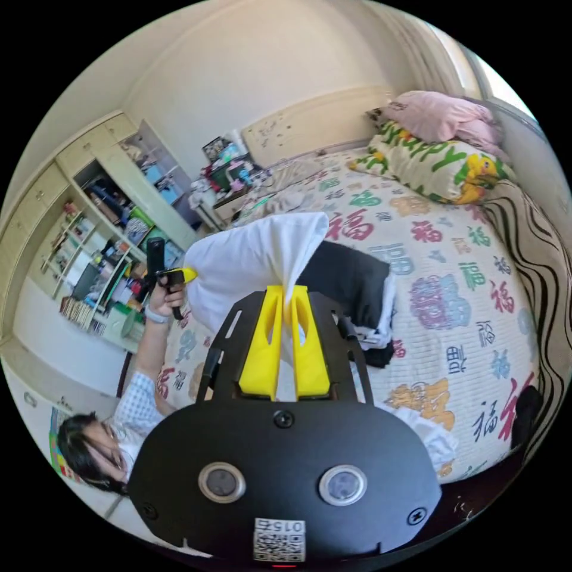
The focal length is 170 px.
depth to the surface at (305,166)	1.06 m
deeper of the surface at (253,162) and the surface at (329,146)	the surface at (253,162)
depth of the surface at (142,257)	1.59 m
